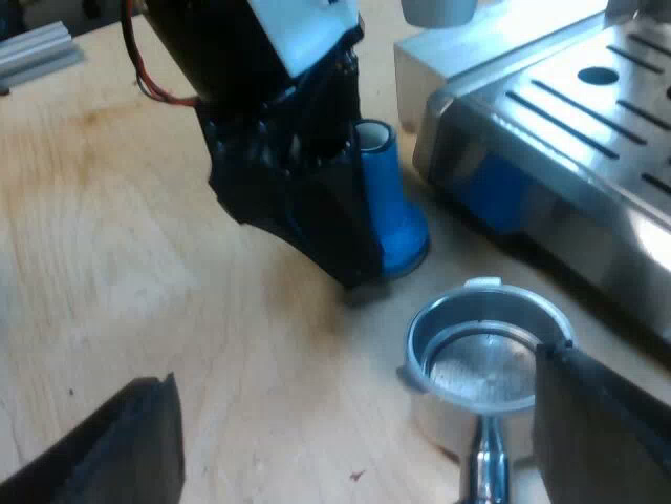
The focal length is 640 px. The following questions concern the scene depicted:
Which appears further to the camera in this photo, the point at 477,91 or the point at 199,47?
the point at 477,91

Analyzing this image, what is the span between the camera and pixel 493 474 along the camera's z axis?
21.0cm

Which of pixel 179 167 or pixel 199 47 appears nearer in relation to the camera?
pixel 199 47

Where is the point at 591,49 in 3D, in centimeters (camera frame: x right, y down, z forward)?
(12.3, -10.6, 32.2)

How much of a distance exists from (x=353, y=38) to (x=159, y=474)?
191 millimetres

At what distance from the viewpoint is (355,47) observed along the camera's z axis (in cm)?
47.3

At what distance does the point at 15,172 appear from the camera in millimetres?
412

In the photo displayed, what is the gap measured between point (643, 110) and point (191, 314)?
0.736 feet

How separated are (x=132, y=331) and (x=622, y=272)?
216mm

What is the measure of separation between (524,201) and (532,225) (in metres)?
0.011

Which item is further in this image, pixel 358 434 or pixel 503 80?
pixel 503 80

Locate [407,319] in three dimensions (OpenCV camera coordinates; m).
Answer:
(0.028, 0.026, 0.289)

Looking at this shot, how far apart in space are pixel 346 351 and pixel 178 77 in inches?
11.31

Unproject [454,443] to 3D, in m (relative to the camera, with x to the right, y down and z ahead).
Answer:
(0.040, 0.066, 0.234)

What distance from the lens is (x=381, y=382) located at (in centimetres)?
26.7

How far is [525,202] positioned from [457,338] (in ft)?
0.224

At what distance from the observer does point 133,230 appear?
1.173 feet

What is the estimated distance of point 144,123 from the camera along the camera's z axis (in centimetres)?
43.5

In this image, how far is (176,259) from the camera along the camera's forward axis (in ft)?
1.103

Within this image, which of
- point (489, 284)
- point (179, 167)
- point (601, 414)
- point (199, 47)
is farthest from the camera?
point (179, 167)

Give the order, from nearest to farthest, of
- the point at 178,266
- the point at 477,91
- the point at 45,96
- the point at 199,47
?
the point at 199,47 → the point at 477,91 → the point at 178,266 → the point at 45,96

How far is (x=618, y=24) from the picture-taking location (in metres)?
0.336

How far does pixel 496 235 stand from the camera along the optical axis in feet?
1.047
